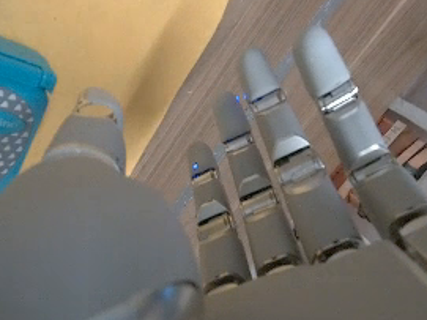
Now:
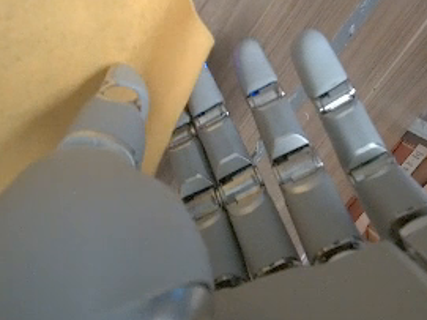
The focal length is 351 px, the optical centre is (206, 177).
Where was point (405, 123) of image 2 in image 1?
[386, 101]
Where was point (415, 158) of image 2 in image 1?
[393, 132]
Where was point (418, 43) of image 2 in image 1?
[388, 31]
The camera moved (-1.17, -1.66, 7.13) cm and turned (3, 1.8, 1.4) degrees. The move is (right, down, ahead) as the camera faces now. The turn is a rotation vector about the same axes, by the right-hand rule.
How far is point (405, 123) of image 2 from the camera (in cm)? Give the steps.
Match in image 1: (386, 101)
Lens distortion: small, but non-square pixels can throw off triangulation
Depth ≈ 41.8 cm
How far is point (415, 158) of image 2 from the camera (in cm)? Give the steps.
Match in image 1: (393, 132)
Lens distortion: small
Without the rotation = (393, 132) rotated by (-3, -1.8, -1.4) degrees = (377, 147)
Disparity in x = 377 - 415 = -38 px
Pixels from centre = 377 - 206 = 171 px
Depth = (focal length * move right - pixels from centre * move ahead) / disparity = (351 * (-1.17) - 171 * 7.13) / (-38) = (-410.67 - 1219.23) / (-38) = -1629.9 / (-38) = 42.9 cm
